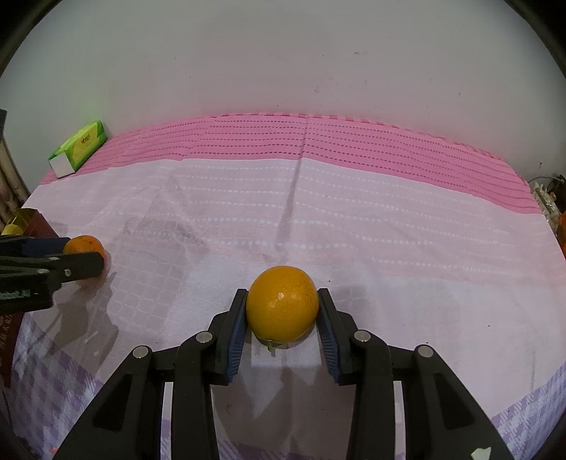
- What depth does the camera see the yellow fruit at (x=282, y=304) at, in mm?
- 92 mm.
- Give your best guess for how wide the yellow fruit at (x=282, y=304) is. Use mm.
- 34 mm.
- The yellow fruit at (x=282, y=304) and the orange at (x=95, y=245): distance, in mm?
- 153 mm.
